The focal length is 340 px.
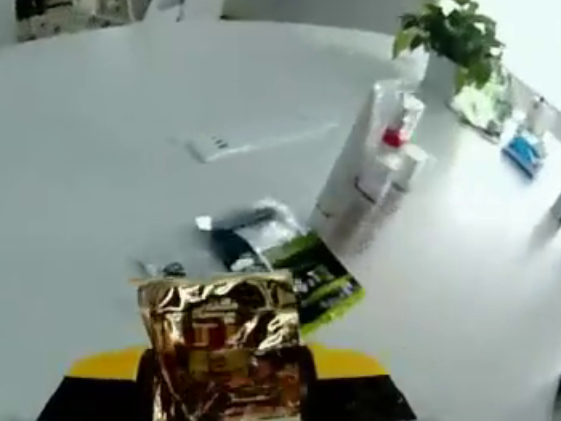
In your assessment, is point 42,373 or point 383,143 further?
point 383,143

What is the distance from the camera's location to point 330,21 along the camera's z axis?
258.0 centimetres

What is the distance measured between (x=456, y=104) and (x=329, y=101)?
514mm

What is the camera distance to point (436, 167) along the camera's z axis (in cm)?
60.6

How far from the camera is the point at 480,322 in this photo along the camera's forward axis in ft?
1.185

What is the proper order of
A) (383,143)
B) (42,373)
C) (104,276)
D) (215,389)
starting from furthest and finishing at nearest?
(383,143)
(104,276)
(42,373)
(215,389)

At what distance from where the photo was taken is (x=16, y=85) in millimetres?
445

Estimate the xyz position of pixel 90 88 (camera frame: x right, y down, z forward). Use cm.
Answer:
(-31.8, -20.8, 48.7)

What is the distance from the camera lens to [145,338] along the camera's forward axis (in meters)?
0.250

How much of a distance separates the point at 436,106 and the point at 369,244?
27.59 inches

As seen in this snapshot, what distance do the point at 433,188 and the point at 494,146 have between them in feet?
1.586

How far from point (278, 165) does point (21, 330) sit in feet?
1.207

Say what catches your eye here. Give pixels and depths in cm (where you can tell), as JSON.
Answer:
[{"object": "dark-and-green sachet", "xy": [297, 269]}, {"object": "white tube", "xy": [366, 143], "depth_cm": 29.7}, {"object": "crinkled gold foil sachet", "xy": [217, 320], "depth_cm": 11.3}, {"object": "white round table", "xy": [48, 180], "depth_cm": 32.9}, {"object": "red-capped bottle", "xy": [391, 167], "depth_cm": 31.4}, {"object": "potted plant", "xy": [456, 45], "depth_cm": 85.1}]

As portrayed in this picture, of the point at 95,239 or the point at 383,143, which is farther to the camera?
the point at 383,143

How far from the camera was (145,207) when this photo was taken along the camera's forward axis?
34.7 centimetres

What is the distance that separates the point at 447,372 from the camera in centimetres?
30.2

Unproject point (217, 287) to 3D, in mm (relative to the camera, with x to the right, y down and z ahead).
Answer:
(-23, 28, 121)

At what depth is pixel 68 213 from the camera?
30.7cm
